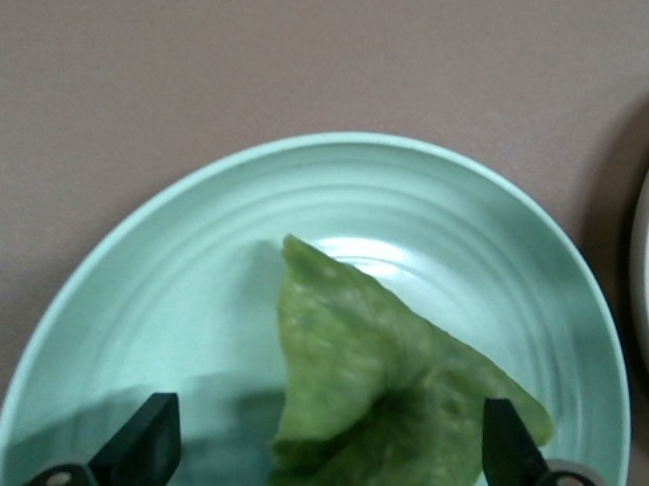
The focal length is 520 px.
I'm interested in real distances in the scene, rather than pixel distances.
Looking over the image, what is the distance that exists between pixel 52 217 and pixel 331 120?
9.4 cm

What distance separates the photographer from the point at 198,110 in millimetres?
171

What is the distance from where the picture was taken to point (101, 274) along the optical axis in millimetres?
141

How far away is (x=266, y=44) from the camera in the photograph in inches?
6.93

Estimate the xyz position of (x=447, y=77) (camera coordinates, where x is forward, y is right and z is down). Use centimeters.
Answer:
(19.1, 4.7, -6.3)

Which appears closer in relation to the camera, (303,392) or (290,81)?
(303,392)

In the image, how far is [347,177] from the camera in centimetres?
16.6

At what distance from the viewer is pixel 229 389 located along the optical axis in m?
0.165

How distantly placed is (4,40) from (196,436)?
13.2cm

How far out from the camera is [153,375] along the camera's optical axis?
0.521 ft

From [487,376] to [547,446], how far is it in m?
0.044

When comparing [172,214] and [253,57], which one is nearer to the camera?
[172,214]

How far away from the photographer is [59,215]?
0.162 m

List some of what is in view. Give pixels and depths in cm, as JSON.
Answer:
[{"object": "mint green plate", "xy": [174, 288], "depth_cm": 15.9}, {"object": "dark green lettuce", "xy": [374, 436], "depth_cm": 15.8}]

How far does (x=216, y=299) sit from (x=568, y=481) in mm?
108

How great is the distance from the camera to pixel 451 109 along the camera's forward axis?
19.1cm

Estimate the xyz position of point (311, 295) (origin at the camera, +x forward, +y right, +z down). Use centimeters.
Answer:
(15.6, -0.4, 1.6)
